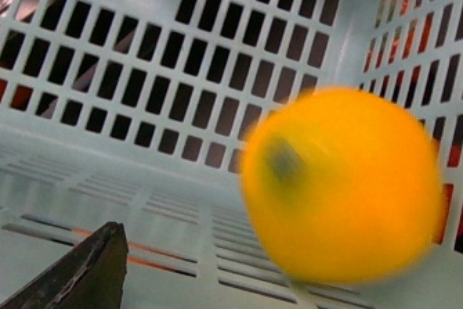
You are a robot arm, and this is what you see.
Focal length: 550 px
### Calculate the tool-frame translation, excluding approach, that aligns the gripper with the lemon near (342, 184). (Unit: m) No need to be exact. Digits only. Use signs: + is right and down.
(0.01, 0.05)

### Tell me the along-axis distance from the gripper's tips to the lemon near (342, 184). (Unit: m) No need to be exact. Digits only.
0.08

